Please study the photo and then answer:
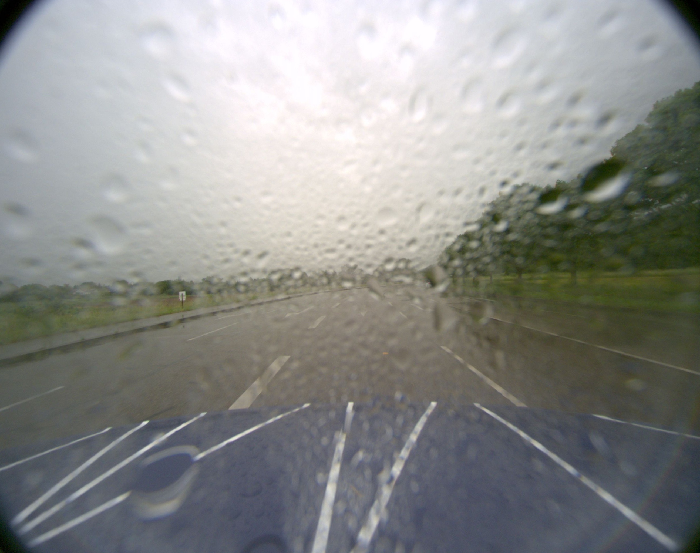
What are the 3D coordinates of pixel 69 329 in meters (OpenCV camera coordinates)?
(-11.08, 1.95, 9.65)

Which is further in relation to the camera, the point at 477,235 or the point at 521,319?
the point at 477,235

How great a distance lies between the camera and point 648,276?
36.3 metres

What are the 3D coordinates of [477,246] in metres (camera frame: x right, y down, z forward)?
(17.23, -4.51, 33.49)

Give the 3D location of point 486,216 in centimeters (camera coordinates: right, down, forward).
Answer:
(1858, -854, 3372)

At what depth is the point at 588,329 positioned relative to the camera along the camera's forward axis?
7648mm

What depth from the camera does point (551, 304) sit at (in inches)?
588

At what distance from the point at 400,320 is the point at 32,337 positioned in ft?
42.3

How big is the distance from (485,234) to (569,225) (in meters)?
13.1

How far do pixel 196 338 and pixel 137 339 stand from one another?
2212 mm

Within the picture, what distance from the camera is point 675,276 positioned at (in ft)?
110

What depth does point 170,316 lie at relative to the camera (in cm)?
1315

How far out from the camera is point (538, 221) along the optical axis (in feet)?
70.4

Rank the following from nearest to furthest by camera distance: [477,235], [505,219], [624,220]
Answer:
1. [624,220]
2. [505,219]
3. [477,235]

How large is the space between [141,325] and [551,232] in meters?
28.7

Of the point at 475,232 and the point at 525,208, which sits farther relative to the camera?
the point at 475,232

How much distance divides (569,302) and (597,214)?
1033 centimetres

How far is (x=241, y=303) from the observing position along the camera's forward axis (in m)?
20.3

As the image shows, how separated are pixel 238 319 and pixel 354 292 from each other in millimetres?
21339

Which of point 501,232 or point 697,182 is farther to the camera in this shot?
point 501,232

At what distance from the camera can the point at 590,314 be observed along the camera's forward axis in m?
12.6

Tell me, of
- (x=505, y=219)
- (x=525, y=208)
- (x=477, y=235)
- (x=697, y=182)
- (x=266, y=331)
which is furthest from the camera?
(x=477, y=235)

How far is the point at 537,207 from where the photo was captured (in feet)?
78.1
